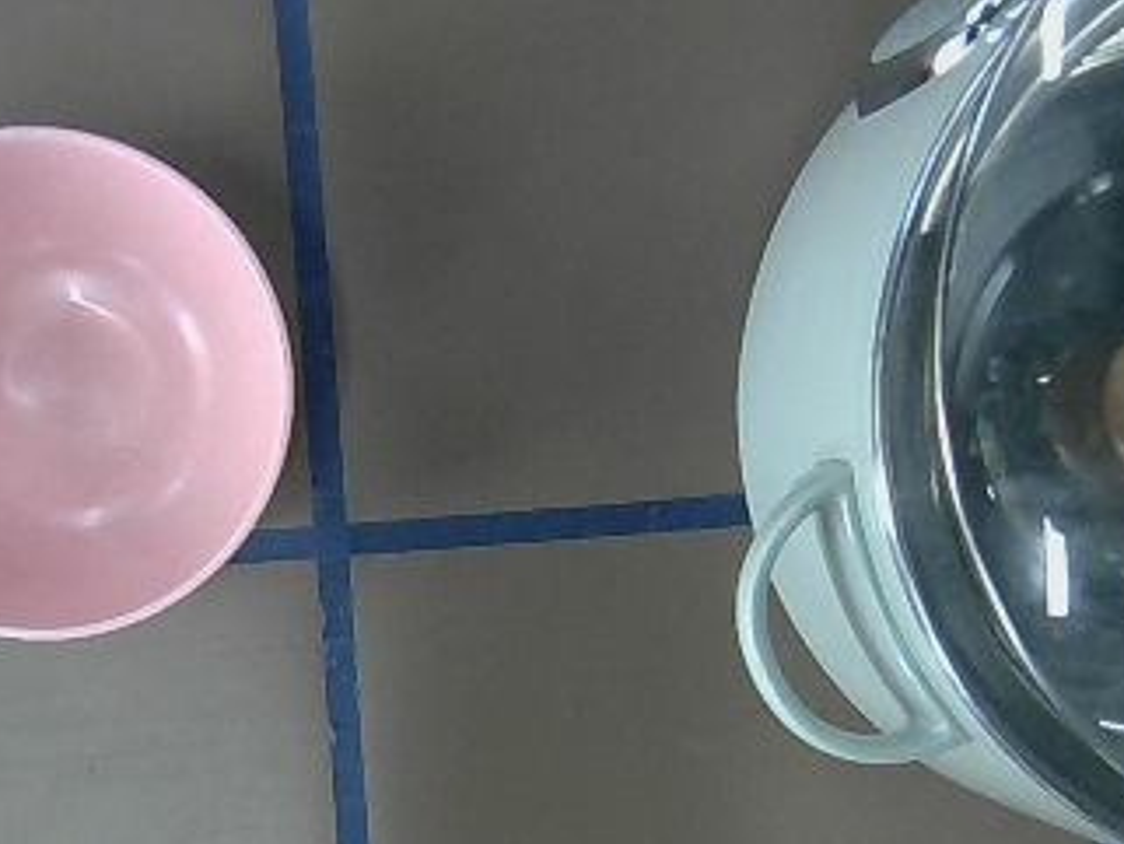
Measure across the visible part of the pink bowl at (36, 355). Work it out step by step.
True size ≈ 13.3 cm
Edge pixels: (36, 127), (36, 635)
Size in pixels = 635 - 127 = 508 px
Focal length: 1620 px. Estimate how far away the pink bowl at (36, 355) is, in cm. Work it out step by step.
Depth = focal length × true size / size in pixels = 1620 × 13.3 / 508 = 42.4 cm
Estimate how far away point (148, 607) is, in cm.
43.7
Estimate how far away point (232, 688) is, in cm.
49.6
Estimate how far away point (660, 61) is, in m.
0.476
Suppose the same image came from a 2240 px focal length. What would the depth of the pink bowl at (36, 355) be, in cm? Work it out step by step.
Depth = focal length × true size / size in pixels = 2240 × 13.3 / 508 = 58.6 cm
